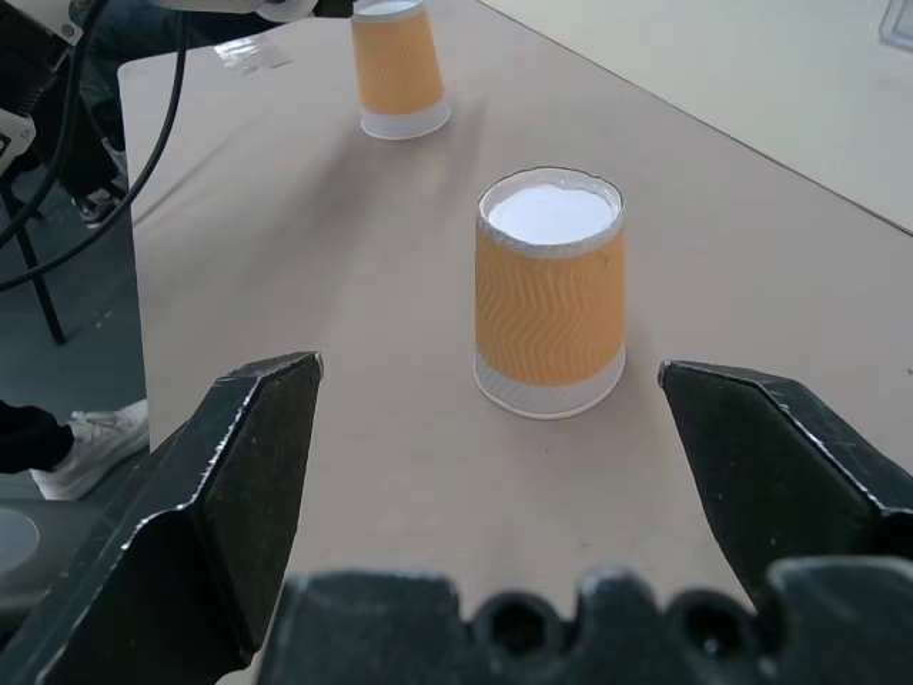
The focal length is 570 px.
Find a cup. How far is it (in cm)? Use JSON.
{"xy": [549, 229], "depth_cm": 20.9}
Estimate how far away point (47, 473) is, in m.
0.959
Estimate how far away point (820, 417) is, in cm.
6.9
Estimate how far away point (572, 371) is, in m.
0.236
